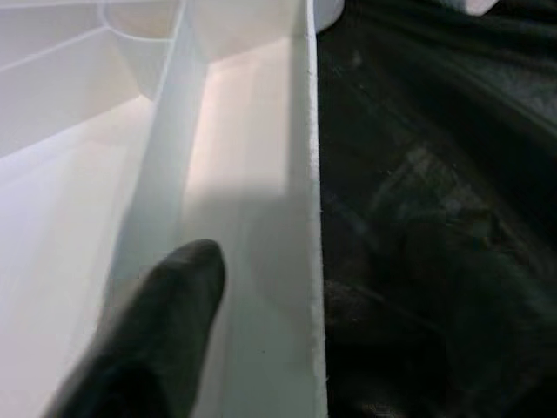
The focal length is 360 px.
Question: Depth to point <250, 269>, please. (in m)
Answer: 0.135

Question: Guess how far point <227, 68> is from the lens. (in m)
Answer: 0.203

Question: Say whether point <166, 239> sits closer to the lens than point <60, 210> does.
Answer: yes

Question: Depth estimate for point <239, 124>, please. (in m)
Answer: 0.182

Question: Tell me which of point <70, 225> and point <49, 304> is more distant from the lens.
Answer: point <70, 225>

